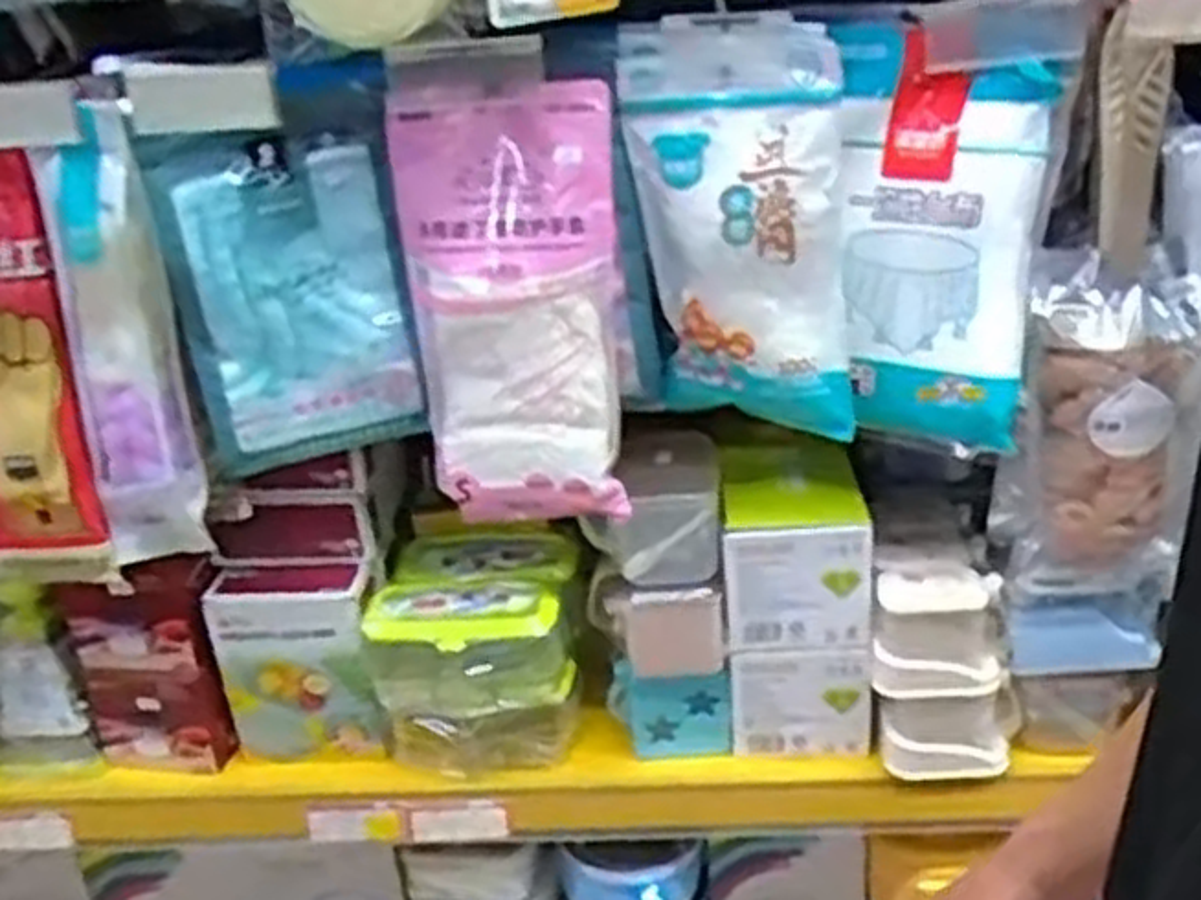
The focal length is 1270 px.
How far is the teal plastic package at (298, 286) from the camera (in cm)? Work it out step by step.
Edge pixels: (253, 132), (334, 452)
Physical span ≈ 24.4 cm
Span in pixels = √((334 − 253)² + (452 − 132)²) = 330 px
Distance from the camera = focal length × physical span ÷ span in pixels = 1270 × 24.4 ÷ 330 = 93.9 cm
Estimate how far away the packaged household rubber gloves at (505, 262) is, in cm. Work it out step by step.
Edge pixels: (471, 69), (497, 521)
Physical span ≈ 33.4 cm
Span in pixels = √((497 − 471)² + (521 − 69)²) = 453 px
Distance from the camera = focal length × physical span ÷ span in pixels = 1270 × 33.4 ÷ 453 = 93.6 cm
